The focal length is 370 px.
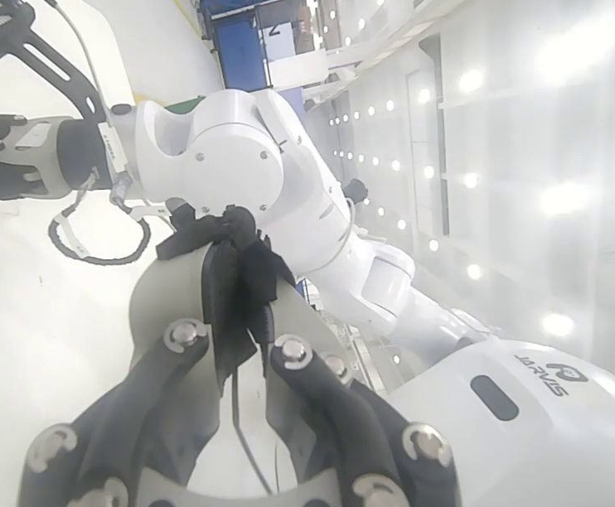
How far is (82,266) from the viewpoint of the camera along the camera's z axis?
0.46 metres

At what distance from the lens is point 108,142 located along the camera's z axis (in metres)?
0.24

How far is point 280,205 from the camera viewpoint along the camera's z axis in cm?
29.6

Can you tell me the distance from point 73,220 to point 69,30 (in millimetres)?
330

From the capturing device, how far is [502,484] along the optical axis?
1.242 ft

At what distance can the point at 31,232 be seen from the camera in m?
0.38

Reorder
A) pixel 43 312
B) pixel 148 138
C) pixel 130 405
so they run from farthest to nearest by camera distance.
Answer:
pixel 43 312
pixel 148 138
pixel 130 405

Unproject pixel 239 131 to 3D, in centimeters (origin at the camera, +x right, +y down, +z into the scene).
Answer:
(-4.9, -8.4, 25.1)

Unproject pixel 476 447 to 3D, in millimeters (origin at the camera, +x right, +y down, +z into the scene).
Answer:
(166, 199, 411)

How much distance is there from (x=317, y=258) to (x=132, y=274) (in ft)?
1.35

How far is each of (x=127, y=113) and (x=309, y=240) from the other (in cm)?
17.9

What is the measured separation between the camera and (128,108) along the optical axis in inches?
9.99

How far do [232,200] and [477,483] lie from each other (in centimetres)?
35.9

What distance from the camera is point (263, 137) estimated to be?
260 mm

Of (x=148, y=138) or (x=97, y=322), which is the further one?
(x=97, y=322)

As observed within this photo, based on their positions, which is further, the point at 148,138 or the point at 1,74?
the point at 1,74

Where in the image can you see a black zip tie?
(237,276)

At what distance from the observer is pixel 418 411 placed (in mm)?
486
